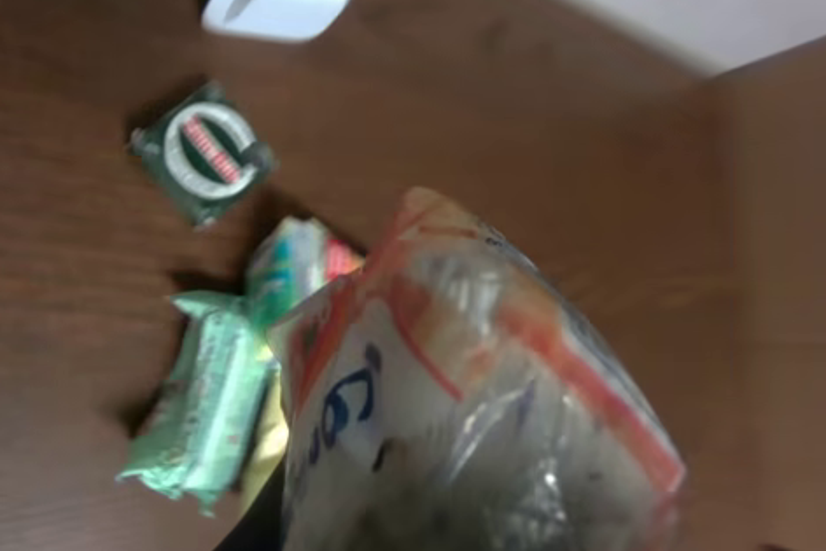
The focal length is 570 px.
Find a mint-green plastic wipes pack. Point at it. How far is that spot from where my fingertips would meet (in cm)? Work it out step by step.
Where the fingertips would meet: at (364, 449), depth ≈ 9.5 cm
Mint-green plastic wipes pack: at (193, 439), depth ≈ 28.8 cm
Ahead = object depth - fingertip depth = 28.8 - 9.5 = 19.3 cm
Right of the fingertips ≈ -8.9 cm
Down from the fingertips ≈ 6.4 cm
Distance = √(ahead² + right² + down²) = √(19.3² + (-8.9)² + 6.4²) = 22.2 cm
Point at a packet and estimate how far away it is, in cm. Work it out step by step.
Pixel: (203, 156)
Edges: (169, 111), (240, 198)
Size in pixels = √((240 - 169)² + (198 - 111)²) = 112 px
True size ≈ 6.2 cm
Depth = focal length · true size / size in pixels = 570 · 6.2 / 112 = 31.6 cm
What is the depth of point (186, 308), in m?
0.31
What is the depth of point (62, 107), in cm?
30.6
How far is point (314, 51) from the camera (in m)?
0.41
